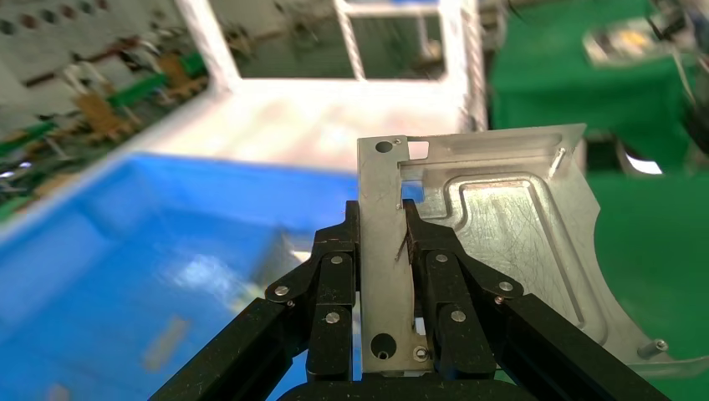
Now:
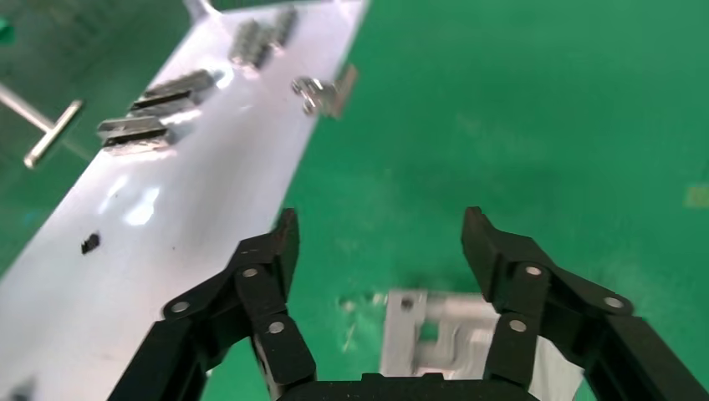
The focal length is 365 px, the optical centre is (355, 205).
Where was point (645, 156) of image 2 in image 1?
out of view
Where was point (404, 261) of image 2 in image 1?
out of view
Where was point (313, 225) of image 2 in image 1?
out of view
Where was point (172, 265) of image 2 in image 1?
out of view
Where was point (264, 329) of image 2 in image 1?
on the gripper
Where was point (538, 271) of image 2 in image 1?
on the gripper
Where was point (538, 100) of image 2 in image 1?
out of view
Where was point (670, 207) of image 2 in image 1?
out of view
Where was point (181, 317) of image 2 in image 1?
on the gripper
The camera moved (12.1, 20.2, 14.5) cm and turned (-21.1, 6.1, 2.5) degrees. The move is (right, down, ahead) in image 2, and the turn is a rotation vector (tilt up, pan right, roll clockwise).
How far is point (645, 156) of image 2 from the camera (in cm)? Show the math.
Same point in image 1: out of view, so can't triangulate
Estimated depth ≈ 21.6 cm
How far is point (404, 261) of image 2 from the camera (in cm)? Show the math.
Same point in image 1: out of view, so can't triangulate
Estimated depth ≈ 22.4 cm
